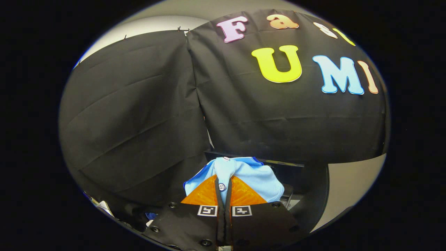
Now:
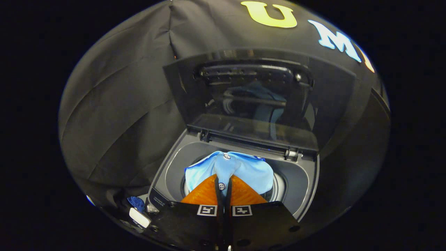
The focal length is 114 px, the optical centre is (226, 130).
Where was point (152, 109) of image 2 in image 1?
[187, 157]
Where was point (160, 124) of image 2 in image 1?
[192, 169]
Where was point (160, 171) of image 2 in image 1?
hidden
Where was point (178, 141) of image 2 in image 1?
hidden
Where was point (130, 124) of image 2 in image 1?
[168, 166]
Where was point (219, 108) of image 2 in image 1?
hidden
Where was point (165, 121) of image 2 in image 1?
[197, 167]
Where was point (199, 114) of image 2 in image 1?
hidden
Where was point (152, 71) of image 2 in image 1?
[187, 129]
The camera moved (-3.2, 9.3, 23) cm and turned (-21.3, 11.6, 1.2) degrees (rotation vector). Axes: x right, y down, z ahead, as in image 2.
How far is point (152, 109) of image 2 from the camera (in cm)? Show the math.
Same point in image 1: (187, 157)
Lens distortion: too large to triangulate
Depth by eye ≈ 57.5 cm
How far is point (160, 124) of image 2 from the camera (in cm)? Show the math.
Same point in image 1: (192, 169)
Lens distortion: too large to triangulate
Depth by eye ≈ 66.2 cm
